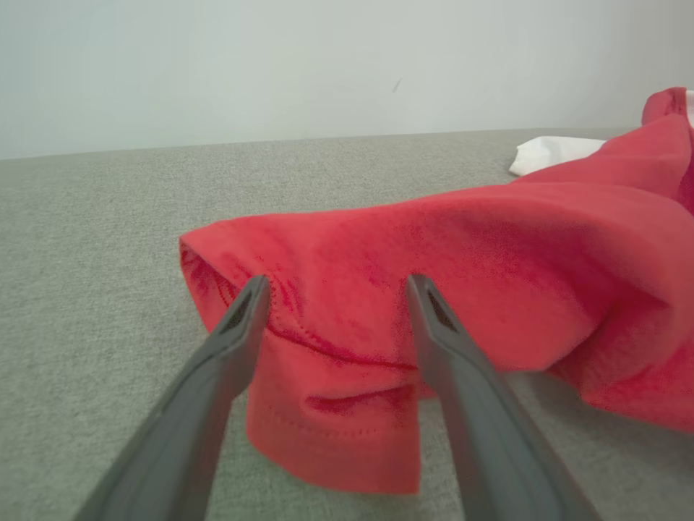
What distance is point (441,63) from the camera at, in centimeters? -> 47.6
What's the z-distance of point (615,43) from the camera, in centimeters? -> 51.9
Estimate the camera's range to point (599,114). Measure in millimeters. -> 590
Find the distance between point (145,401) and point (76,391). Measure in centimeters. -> 2.8
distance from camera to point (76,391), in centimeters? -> 12.4
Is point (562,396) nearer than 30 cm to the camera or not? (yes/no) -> Yes
